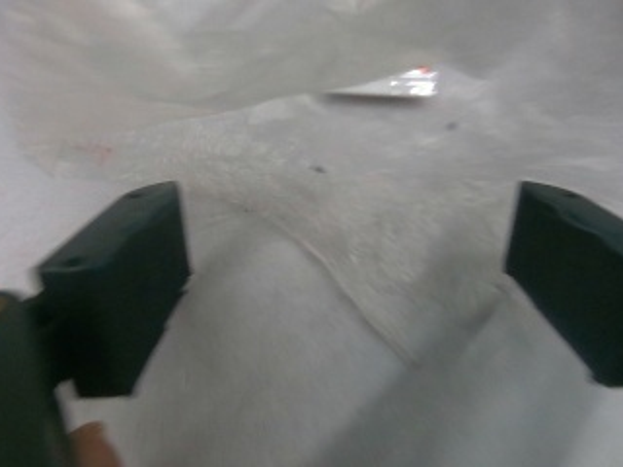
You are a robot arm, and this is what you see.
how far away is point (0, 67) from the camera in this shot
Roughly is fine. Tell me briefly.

Roughly 13 cm.

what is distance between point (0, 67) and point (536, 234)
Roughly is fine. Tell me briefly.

Approximately 16 cm.

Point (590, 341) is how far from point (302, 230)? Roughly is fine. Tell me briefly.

Somewhere around 7 cm.

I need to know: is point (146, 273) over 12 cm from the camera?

no

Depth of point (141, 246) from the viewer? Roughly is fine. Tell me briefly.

Point (141, 246) sits about 8 cm away.

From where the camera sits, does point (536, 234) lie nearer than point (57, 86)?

yes

